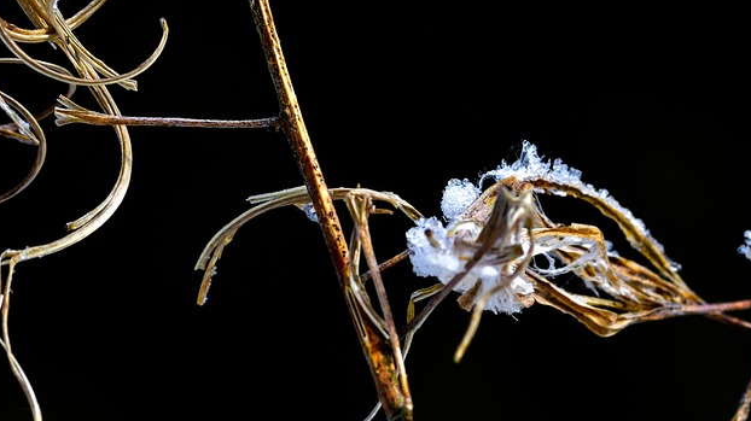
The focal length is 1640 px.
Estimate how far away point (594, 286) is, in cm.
18.8
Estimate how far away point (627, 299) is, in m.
0.187
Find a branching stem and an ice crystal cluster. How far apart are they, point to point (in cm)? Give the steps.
Branching stem: pixel (343, 269), depth ≈ 18.1 cm
Ice crystal cluster: pixel (508, 255), depth ≈ 17.5 cm
Difference in the image plane ≈ 1.7 cm
Depth difference = 18.1 − 17.5 = 0.6 cm
Straight-line distance = √(difference in the image plane² + depth difference²) = √(1.7² + 0.6²) = 1.8 cm
